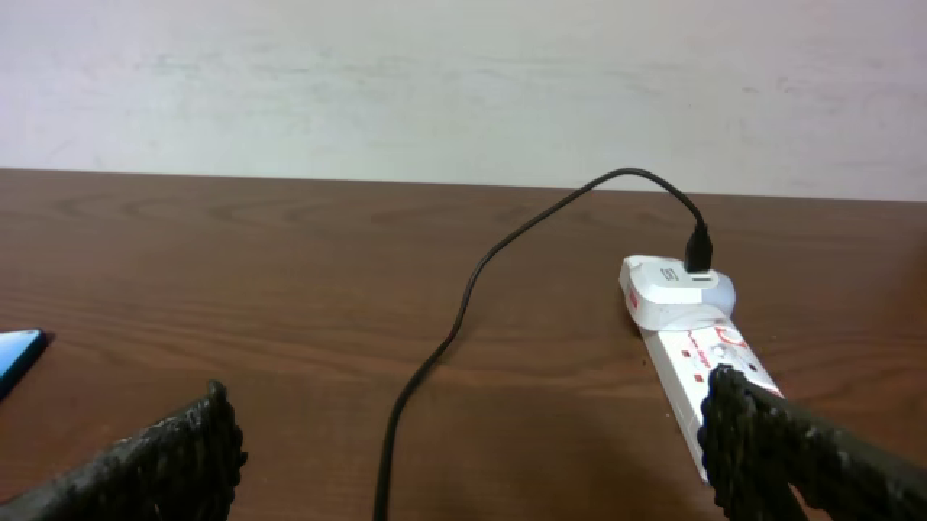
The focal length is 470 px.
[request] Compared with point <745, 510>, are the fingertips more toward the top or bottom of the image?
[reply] top
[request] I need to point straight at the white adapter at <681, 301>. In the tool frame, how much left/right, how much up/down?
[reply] right: 15.0 centimeters, down: 8.8 centimeters
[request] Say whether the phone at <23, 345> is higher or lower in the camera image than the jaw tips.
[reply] higher
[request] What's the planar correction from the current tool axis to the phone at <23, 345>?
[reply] left: 31.6 centimeters, down: 12.6 centimeters
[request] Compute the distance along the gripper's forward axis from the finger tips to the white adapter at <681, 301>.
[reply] 20.7 centimeters
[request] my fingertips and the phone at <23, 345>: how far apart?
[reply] 39.7 centimeters
